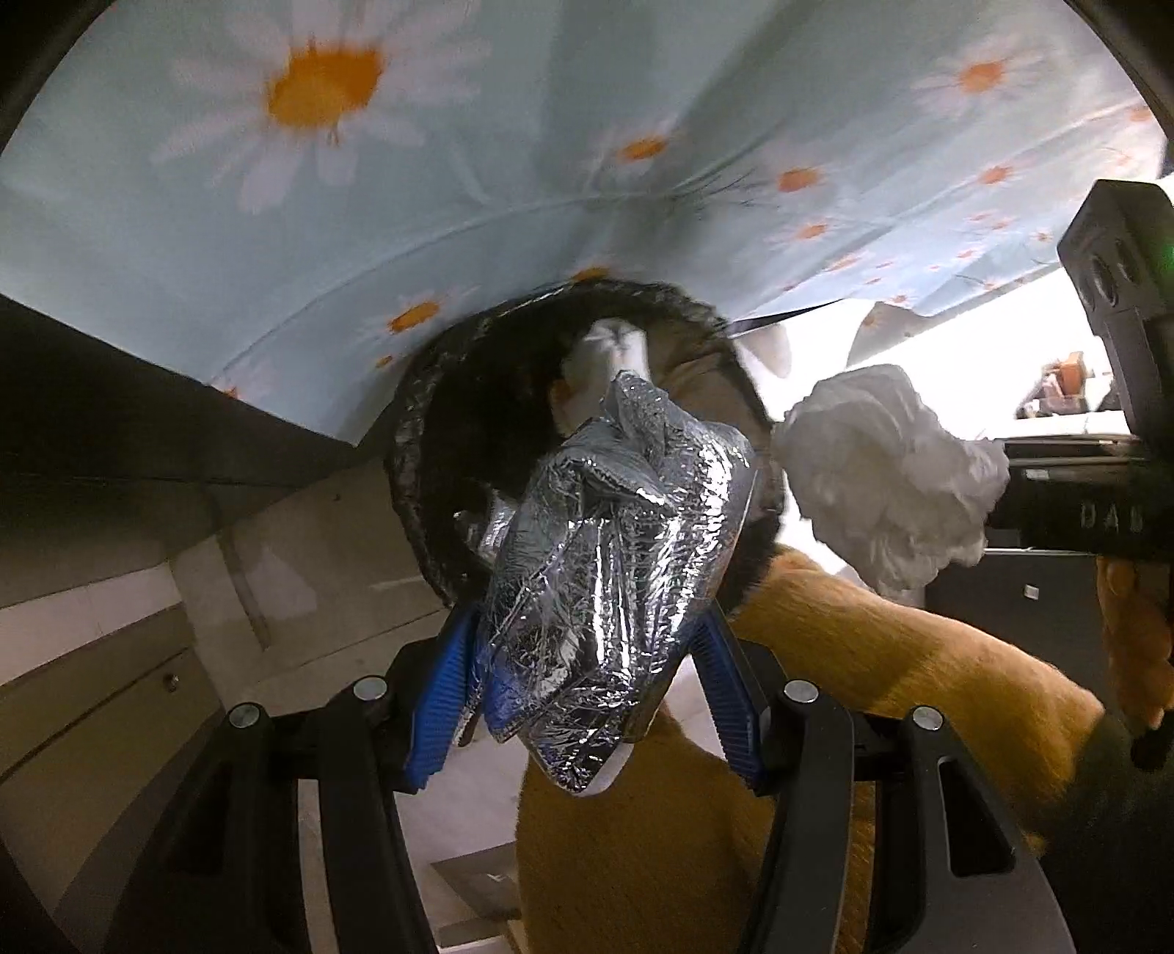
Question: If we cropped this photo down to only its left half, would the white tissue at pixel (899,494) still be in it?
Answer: no

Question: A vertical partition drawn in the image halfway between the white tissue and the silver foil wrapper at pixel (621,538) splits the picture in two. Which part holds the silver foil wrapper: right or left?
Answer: left

